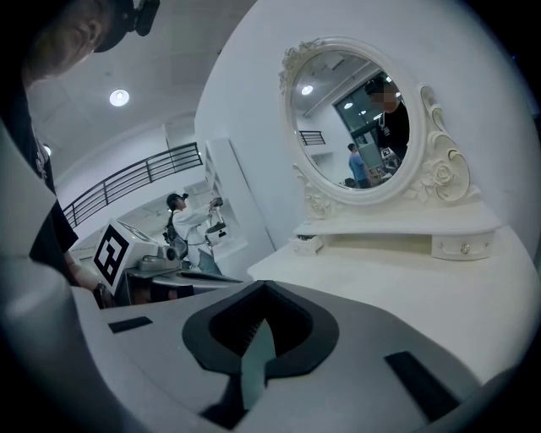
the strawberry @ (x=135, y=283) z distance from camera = No strawberry in this image
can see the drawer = Yes
